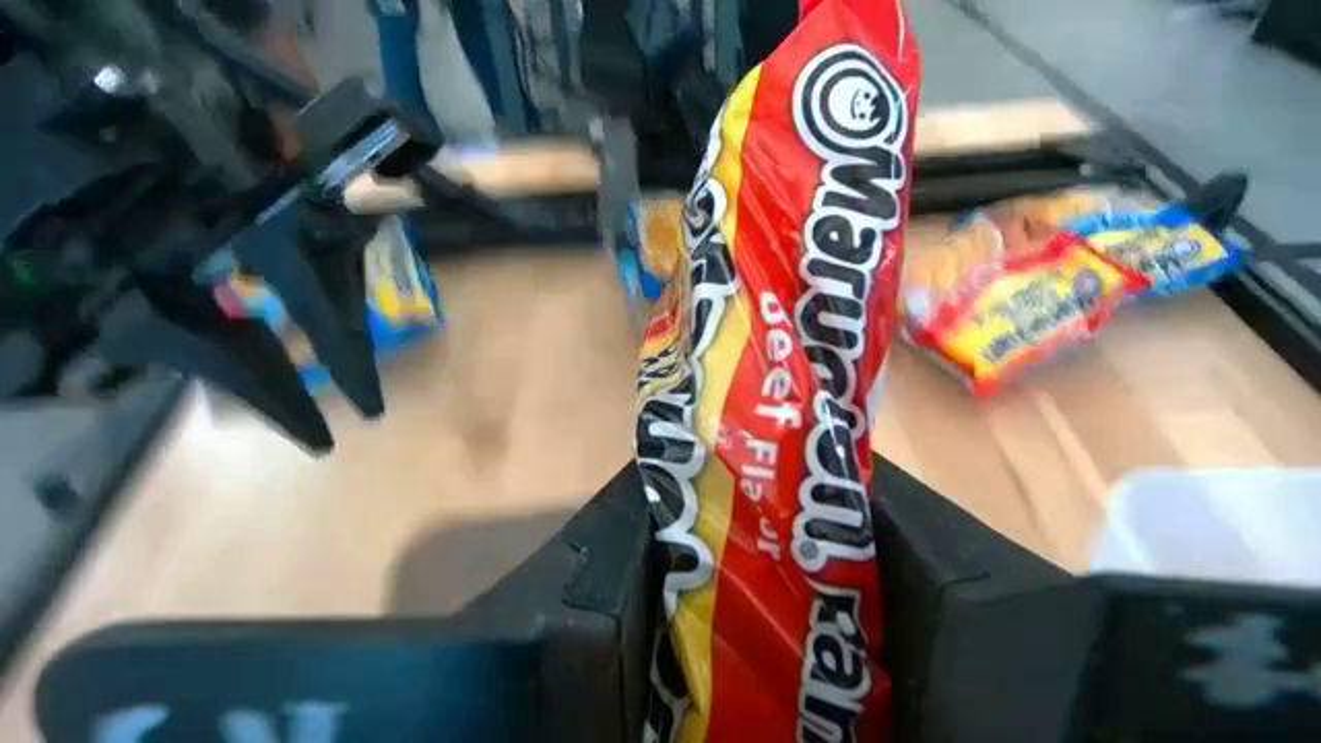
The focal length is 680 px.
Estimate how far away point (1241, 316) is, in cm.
44.2
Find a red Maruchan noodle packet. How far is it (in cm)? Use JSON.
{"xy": [772, 327], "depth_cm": 8.3}
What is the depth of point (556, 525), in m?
0.361
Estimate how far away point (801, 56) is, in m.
0.088
